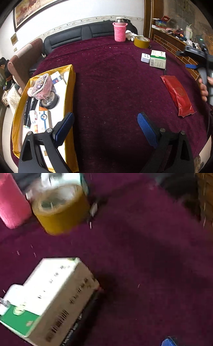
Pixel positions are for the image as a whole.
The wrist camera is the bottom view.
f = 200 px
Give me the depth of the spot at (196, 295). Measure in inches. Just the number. 7.9
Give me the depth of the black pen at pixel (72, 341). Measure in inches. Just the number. 7.7
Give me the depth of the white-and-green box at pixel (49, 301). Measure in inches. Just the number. 7.1
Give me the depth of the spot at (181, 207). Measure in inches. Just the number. 12.2
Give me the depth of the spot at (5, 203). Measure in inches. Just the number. 15.7
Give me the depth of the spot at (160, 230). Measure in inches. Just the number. 11.1
